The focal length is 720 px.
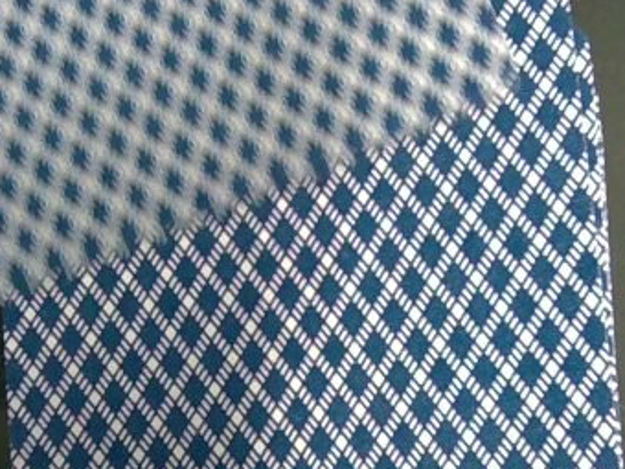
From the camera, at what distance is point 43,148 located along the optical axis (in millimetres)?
76

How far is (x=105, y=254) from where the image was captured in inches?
2.98

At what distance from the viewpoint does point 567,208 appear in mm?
72

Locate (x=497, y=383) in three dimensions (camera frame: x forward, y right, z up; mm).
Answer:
(70, 18, -15)

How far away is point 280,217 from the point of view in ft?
0.24

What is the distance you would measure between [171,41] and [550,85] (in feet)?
0.13

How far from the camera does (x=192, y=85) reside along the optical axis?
2.98 inches

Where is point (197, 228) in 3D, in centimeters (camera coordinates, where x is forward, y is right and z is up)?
(7.5, -1.2, 0.1)

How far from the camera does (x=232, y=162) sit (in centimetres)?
7.6

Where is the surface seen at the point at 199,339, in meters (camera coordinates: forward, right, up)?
(0.074, -0.012, -0.011)

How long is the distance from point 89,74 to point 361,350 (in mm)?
40

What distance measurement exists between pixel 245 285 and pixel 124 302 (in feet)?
0.04

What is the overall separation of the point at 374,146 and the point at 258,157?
1.2cm

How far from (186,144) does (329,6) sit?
20mm

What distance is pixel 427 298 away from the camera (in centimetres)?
7.2

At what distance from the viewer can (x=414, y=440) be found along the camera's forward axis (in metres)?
0.07

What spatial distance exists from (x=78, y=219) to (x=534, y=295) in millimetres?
47

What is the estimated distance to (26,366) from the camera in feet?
0.25
